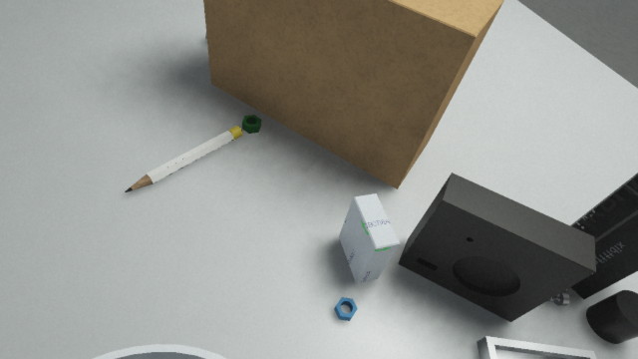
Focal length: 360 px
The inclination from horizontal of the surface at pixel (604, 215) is 90 degrees.
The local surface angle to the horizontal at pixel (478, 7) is 0 degrees.
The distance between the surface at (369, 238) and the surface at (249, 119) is 179 millimetres.
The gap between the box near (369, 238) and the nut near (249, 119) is 130 millimetres.
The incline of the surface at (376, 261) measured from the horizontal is 90 degrees.
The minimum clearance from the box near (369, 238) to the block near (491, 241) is 21 millimetres.
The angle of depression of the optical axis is 49 degrees.
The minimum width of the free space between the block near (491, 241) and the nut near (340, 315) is 50 millimetres.
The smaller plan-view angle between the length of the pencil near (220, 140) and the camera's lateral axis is 47 degrees.
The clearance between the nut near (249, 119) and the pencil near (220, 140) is 7 millimetres.
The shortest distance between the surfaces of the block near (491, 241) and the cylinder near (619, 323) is 54 millimetres.
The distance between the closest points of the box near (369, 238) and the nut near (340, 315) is 14 millimetres.
